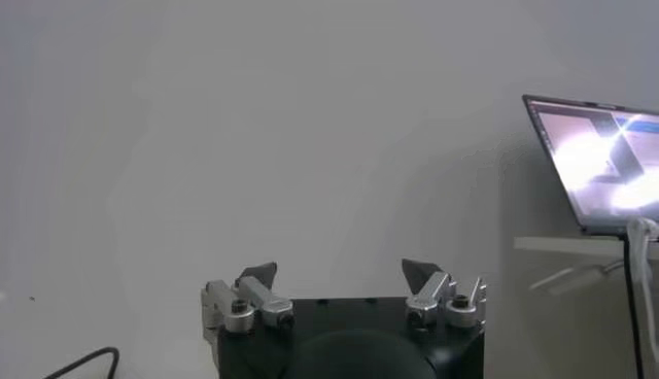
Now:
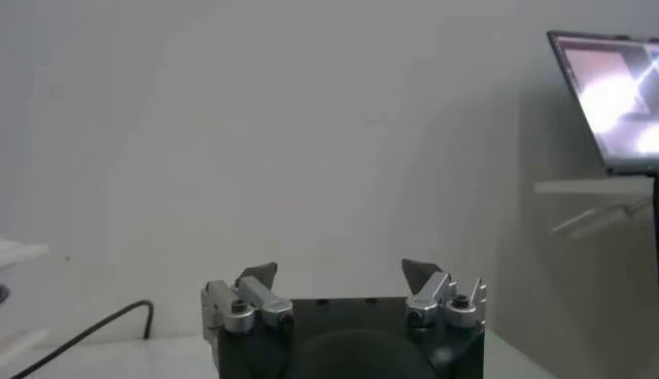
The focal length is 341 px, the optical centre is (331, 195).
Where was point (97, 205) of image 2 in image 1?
[73, 244]
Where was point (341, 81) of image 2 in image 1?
[328, 133]
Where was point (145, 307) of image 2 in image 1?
[110, 355]
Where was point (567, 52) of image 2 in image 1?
[541, 115]
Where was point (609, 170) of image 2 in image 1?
[583, 230]
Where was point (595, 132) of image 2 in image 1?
[569, 192]
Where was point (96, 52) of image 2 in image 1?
[91, 94]
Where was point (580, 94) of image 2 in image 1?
[554, 155]
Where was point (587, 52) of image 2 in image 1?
[559, 116]
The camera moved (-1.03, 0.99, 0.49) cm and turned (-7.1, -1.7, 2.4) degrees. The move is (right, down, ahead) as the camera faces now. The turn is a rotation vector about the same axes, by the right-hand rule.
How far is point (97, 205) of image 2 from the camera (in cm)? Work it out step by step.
Same point in image 1: (73, 244)
Lens distortion: small
With the camera's turn undone = (73, 244) rotated by (7.1, 1.7, -2.4) degrees = (93, 211)
Disparity in y = 211 − 205 = 6 px, too small to triangulate
Depth by eye ≈ 51.1 cm
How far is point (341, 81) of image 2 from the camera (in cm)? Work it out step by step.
Same point in image 1: (328, 133)
Lens distortion: small
With the camera's turn undone = (328, 133) rotated by (7.1, 1.7, -2.4) degrees = (335, 88)
Disparity in y = 88 − 81 = 7 px, too small to triangulate
Depth by eye ≈ 59.5 cm
